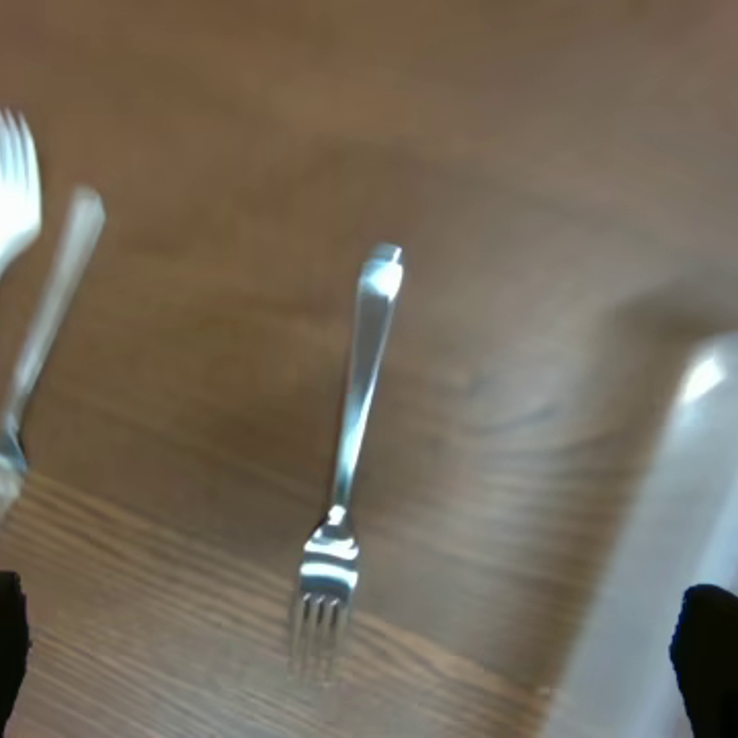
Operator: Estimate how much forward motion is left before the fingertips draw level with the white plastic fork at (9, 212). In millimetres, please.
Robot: 242 mm
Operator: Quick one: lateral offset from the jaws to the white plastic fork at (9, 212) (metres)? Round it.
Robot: Left by 0.16 m
